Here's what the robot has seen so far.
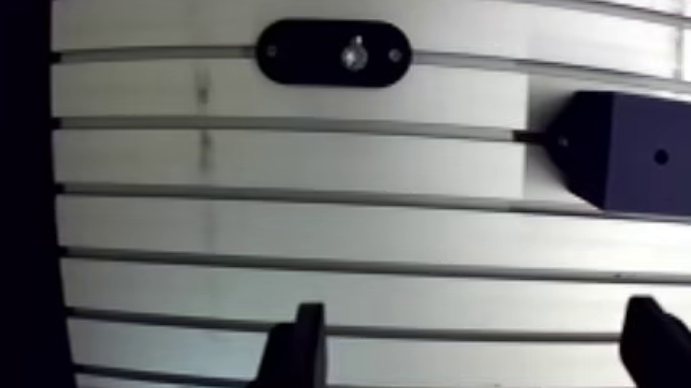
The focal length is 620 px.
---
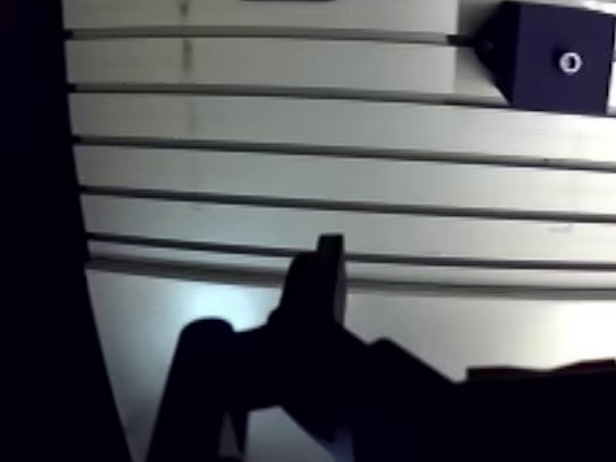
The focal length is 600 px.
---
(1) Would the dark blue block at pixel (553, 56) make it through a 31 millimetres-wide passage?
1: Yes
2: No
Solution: 2: No
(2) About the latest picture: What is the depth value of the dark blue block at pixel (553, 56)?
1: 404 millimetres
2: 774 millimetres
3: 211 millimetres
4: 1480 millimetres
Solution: 1: 404 millimetres
